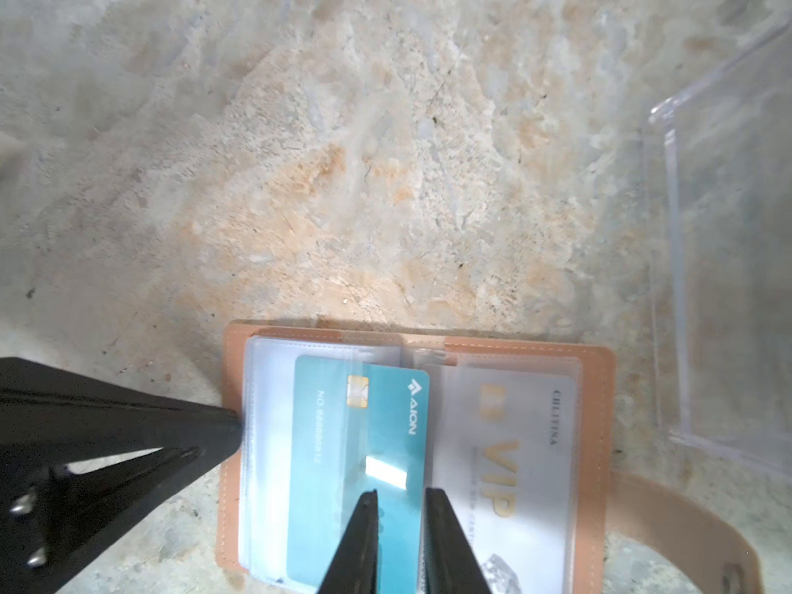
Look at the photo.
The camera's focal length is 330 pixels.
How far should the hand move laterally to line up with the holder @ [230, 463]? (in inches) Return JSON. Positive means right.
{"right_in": -3.3}
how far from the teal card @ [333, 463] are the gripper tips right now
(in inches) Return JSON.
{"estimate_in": 2.3}
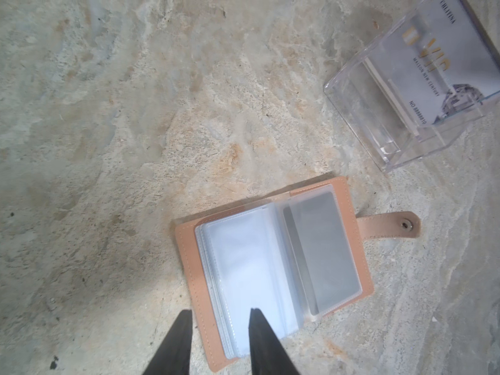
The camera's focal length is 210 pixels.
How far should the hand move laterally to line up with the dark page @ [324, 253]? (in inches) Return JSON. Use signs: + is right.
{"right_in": 3.6}
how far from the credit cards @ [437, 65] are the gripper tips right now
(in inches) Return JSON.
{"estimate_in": 9.6}
